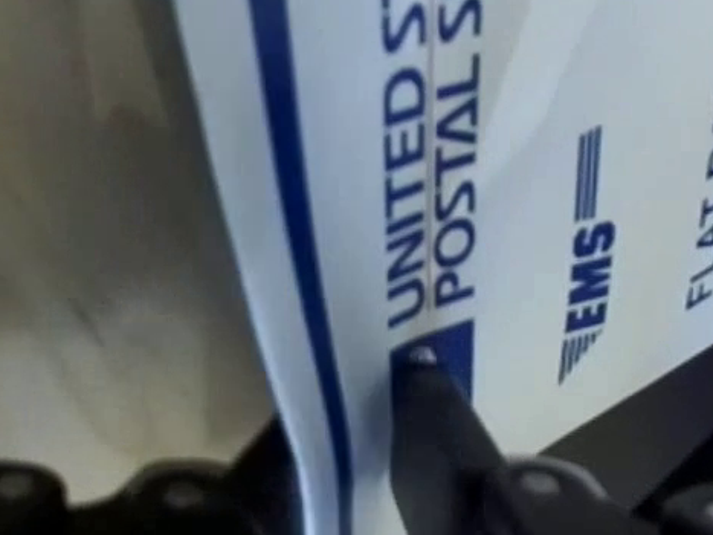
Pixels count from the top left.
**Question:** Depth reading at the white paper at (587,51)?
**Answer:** 16.5 cm

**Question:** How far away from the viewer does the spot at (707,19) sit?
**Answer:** 18.0 cm

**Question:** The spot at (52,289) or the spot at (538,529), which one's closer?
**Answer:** the spot at (538,529)

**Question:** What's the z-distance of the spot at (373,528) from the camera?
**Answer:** 12.1 cm

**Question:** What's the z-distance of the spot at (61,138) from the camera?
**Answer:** 13.4 cm

